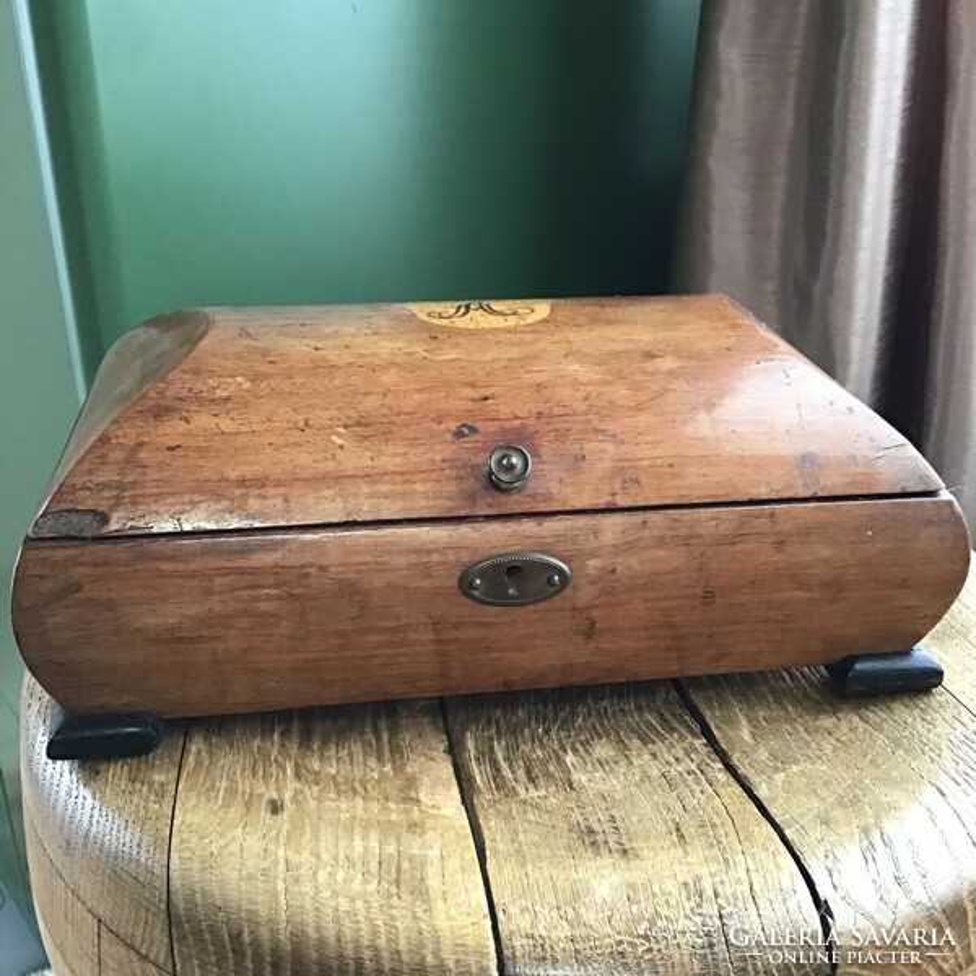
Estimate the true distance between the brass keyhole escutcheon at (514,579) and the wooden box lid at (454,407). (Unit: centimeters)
5.9 centimeters

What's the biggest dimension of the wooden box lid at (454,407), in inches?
10.3 inches

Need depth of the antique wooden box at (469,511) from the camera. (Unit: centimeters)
51.5 centimeters

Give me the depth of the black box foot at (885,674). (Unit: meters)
0.561 meters

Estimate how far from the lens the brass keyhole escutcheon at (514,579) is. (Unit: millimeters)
520 millimeters

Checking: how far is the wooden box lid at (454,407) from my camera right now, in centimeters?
53.1 centimeters

